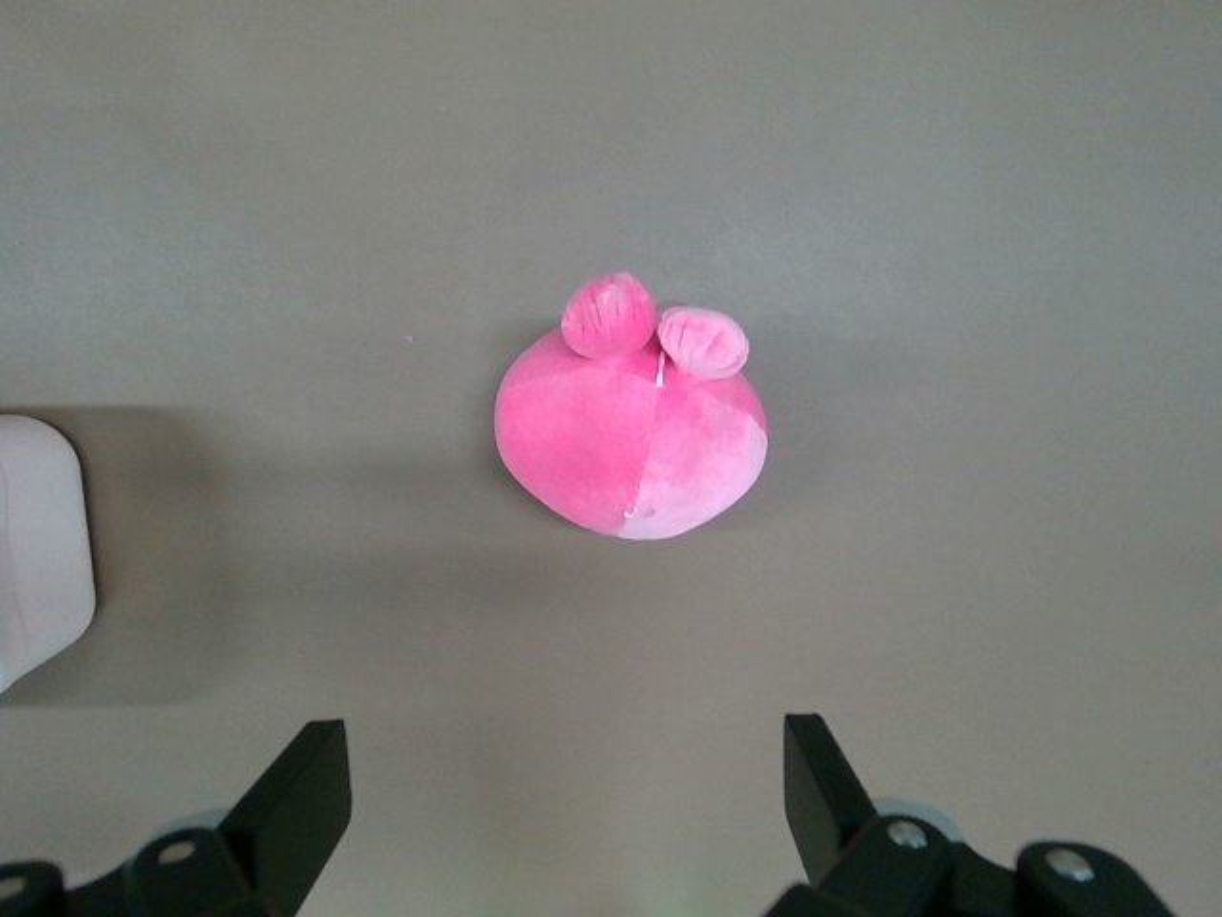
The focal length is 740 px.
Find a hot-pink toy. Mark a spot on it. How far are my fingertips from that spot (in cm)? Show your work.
Where the fingertips would meet: at (567, 730), depth ≈ 16.4 cm
Hot-pink toy: at (631, 415), depth ≈ 44.9 cm
Ahead = object depth - fingertip depth = 44.9 - 16.4 = 28.5 cm
Right of the fingertips ≈ 2.0 cm
Down from the fingertips ≈ -8.8 cm
Straight-line distance = sqrt(ahead^2 + right^2 + down^2) = sqrt(28.5^2 + 2.0^2 + (-8.8)^2) = 29.9 cm
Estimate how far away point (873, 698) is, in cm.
62.6
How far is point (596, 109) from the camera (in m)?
0.559
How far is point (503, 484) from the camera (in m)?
0.603
